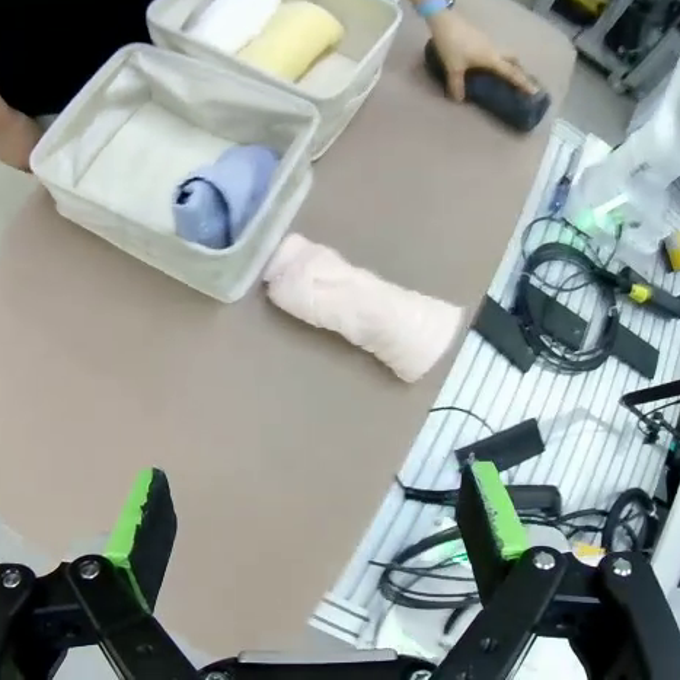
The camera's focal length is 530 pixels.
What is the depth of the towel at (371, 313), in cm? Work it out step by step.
Physical size ≈ 22.2 cm
Endpoints: (270, 263), (446, 351)
Apparent size = √((446 - 270)² + (351 - 263)²) = 197 px
Depth = focal length · physical size / apparent size = 530 · 22.2 / 197 = 59.7 cm
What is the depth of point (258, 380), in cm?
61.8
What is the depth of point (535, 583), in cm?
8.7
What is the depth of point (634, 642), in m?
0.068
